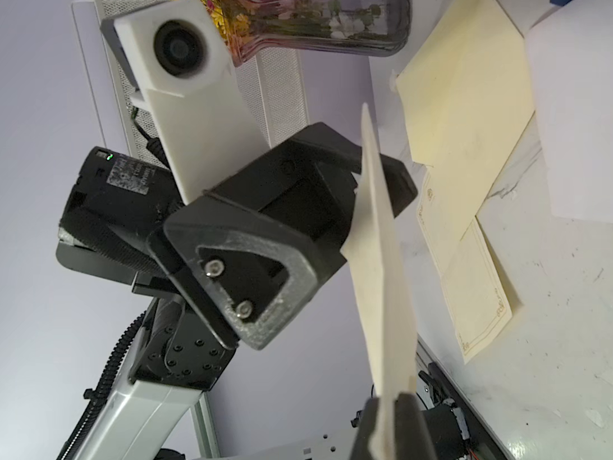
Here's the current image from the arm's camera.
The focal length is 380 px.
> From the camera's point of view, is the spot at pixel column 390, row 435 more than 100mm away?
no
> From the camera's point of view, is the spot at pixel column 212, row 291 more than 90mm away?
yes
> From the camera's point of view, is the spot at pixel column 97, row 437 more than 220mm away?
yes
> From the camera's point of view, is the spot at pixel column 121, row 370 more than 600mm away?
no
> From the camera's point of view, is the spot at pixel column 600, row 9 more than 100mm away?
yes
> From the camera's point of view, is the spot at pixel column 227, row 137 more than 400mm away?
no
